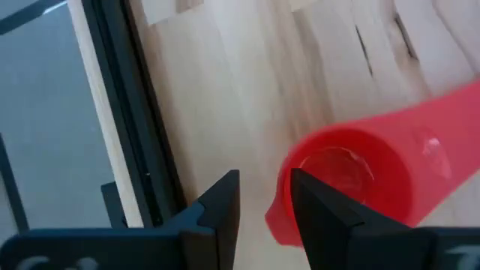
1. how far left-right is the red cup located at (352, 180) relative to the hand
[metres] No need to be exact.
0.05 m right, approximately.
